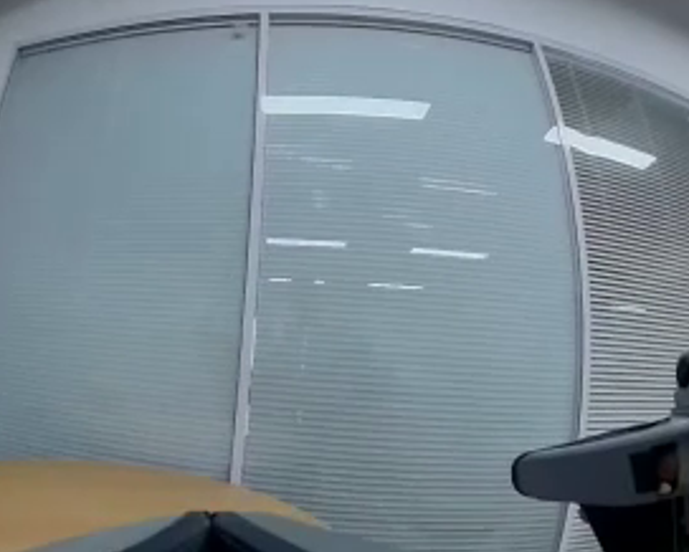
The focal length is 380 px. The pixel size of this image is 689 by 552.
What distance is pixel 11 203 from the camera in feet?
3.478

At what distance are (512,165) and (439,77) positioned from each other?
42.4 centimetres

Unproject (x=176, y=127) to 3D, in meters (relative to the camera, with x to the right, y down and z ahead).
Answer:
(-0.561, -0.547, 1.240)

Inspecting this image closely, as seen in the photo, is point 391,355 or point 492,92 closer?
point 391,355

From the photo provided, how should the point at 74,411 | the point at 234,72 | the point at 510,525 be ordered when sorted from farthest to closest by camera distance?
the point at 234,72
the point at 510,525
the point at 74,411

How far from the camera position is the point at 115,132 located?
3.935 feet

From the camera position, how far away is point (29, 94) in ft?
3.899

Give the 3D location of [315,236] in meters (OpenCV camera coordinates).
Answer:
(-0.087, -0.123, 1.214)

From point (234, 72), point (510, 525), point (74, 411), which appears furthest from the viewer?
point (234, 72)

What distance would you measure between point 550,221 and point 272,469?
1.257 m

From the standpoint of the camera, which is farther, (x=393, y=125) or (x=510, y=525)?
(x=393, y=125)

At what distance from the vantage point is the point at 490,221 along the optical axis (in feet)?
4.409

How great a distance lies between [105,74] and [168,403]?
1.319 metres

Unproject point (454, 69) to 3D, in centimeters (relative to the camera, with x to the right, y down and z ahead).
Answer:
(46.0, -79.8, 150.1)

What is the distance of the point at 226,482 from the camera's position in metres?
0.975

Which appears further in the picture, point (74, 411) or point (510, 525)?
point (510, 525)

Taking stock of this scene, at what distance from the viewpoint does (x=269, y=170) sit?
1246 millimetres

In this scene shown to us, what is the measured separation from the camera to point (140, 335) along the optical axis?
3.406 feet

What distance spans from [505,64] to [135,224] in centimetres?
158.2

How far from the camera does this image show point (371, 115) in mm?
1370

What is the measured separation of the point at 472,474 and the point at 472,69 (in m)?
1.455

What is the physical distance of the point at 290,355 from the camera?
3.631 feet

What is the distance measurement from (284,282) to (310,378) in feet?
0.984
